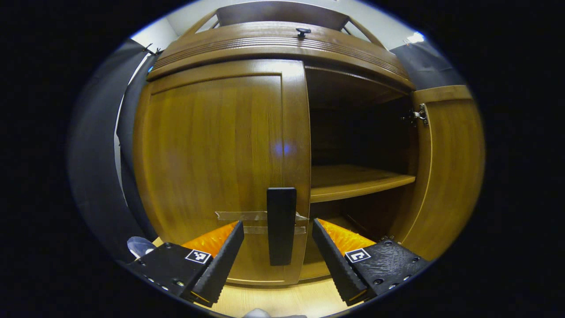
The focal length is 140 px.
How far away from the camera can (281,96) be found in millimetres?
150

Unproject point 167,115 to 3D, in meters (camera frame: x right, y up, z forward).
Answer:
(-0.152, 0.071, 0.134)

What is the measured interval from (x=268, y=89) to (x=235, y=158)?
0.10 meters

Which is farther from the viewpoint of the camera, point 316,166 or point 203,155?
point 316,166

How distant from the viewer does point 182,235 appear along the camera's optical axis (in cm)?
15.7

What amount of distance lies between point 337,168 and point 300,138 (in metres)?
0.26

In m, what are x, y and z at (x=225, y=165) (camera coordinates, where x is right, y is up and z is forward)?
(-0.063, -0.005, 0.153)

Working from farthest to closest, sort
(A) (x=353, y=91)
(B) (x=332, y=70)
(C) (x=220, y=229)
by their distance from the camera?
(A) (x=353, y=91) → (B) (x=332, y=70) → (C) (x=220, y=229)

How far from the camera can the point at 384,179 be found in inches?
7.95

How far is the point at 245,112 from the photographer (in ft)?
0.48

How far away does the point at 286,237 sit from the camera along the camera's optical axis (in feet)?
0.48

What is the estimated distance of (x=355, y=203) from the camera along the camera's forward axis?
44.3cm

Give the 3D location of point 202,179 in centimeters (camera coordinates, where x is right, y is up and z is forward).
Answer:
(-9.5, -2.6, 15.2)

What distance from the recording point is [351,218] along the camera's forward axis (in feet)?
1.50

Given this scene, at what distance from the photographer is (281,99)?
150 mm

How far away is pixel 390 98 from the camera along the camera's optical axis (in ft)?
0.75

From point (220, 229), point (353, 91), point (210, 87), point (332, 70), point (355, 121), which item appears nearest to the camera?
point (220, 229)

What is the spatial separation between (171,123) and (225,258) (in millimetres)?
182

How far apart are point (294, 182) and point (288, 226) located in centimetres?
5.8

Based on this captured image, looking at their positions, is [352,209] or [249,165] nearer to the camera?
[249,165]

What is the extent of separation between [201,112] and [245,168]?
0.09m

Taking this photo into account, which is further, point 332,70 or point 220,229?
point 332,70

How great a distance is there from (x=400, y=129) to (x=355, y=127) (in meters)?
0.20
